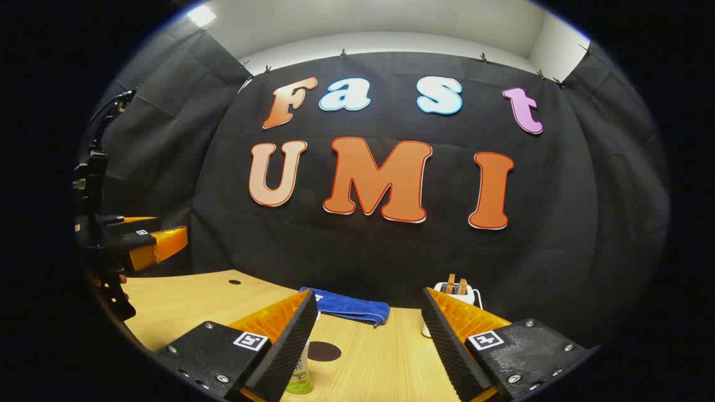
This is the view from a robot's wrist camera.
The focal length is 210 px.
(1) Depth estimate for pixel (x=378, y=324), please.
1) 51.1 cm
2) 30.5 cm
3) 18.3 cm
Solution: 1)
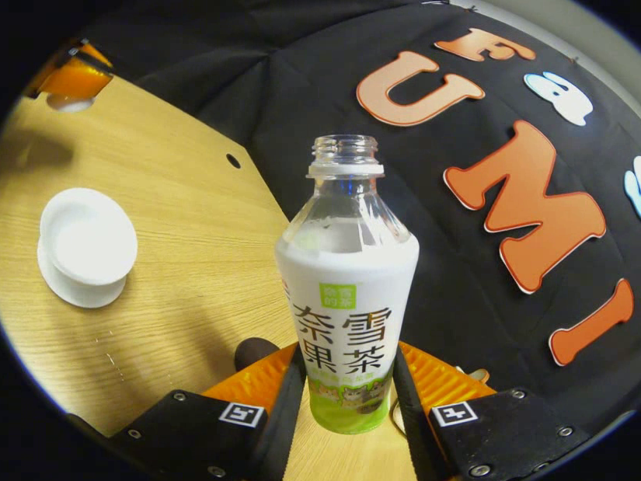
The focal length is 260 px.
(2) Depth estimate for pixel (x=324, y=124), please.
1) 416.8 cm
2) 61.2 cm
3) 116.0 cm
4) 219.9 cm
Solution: 2)
